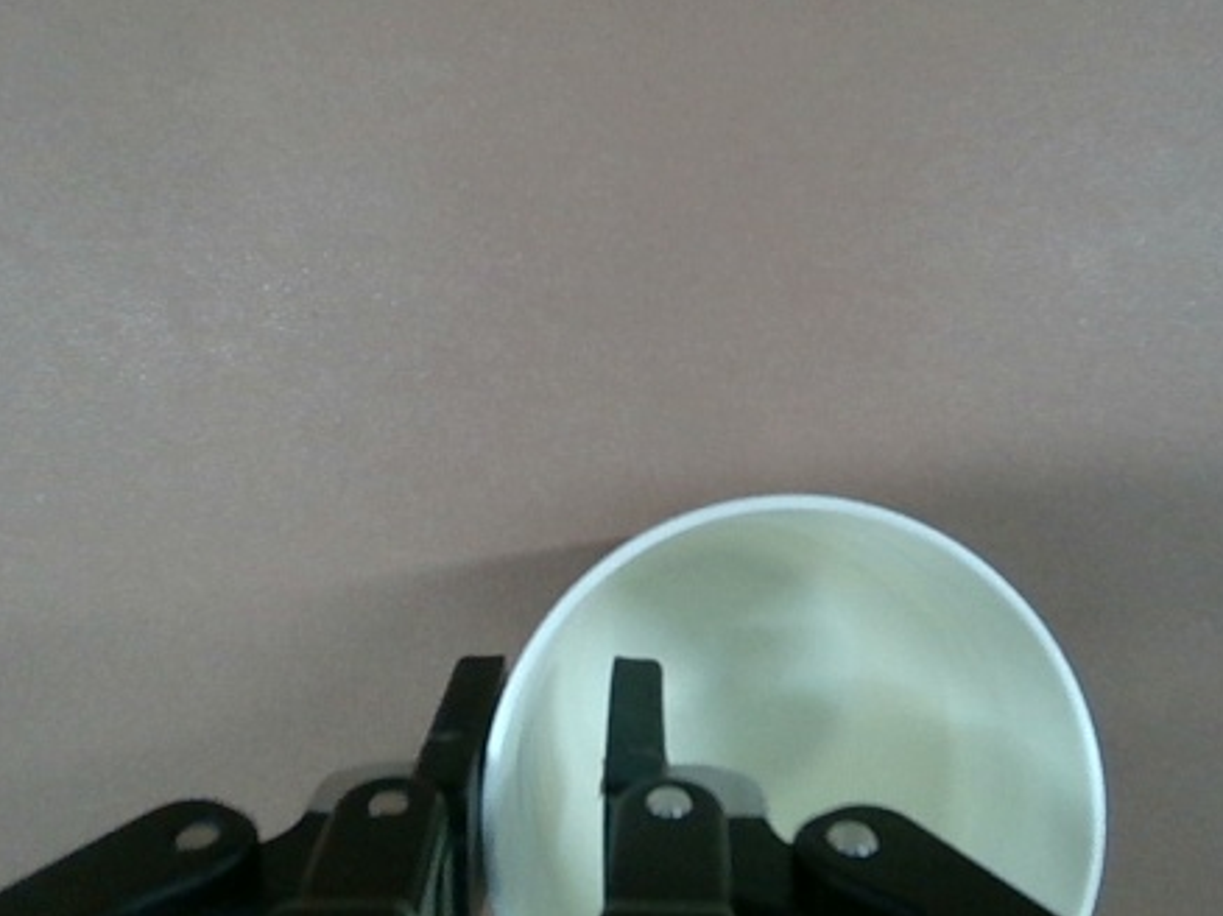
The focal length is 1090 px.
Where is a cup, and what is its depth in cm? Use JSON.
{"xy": [853, 663], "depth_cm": 19.0}
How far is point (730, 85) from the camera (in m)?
0.224
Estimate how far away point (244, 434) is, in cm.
21.6
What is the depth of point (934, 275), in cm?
22.1
